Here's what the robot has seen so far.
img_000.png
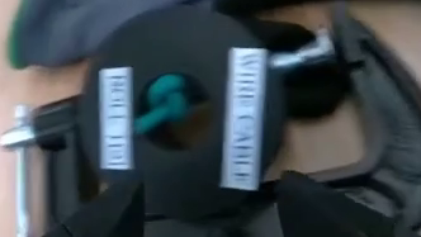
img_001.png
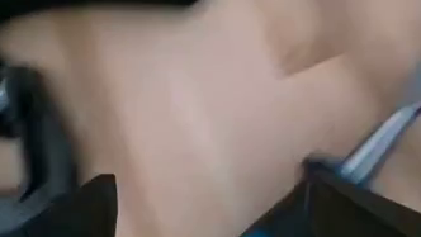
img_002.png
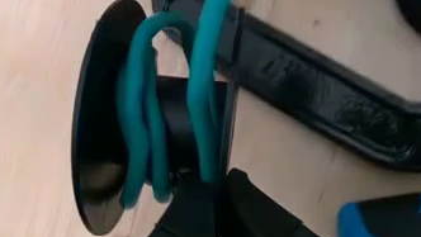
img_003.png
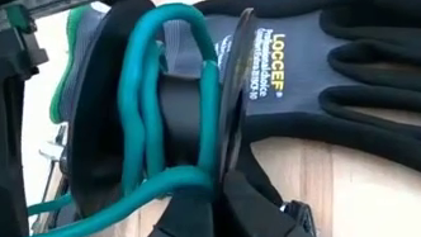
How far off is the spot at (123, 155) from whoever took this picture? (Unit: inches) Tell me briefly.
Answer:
Roughly 4.3 in from the viewpoint.
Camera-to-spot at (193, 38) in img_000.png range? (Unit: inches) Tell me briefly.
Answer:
Roughly 5.8 in.
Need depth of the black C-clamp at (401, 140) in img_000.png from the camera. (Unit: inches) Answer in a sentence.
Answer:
The black C-clamp at (401, 140) in img_000.png sits about 5.4 in away.
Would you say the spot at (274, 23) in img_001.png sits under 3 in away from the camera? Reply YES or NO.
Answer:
NO
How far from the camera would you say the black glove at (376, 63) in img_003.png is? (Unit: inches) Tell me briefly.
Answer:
It's 8.8 in away.
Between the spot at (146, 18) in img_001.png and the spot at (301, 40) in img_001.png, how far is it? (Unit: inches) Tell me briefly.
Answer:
roughly 2.7 in
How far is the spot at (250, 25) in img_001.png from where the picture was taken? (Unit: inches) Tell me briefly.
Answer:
Approximately 7.0 in.
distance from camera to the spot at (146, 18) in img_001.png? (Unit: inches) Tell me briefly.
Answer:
I'd say 7.3 in.
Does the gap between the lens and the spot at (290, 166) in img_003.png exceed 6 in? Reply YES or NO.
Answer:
YES
